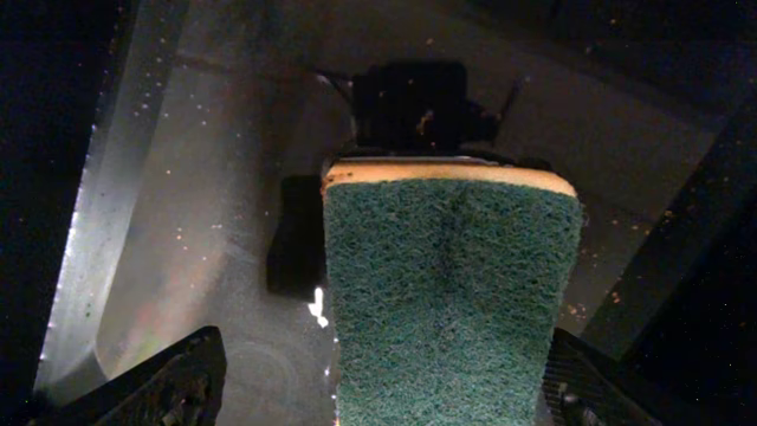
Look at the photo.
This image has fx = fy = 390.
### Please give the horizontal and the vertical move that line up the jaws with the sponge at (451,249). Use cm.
right by 1, up by 3

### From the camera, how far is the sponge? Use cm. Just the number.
8

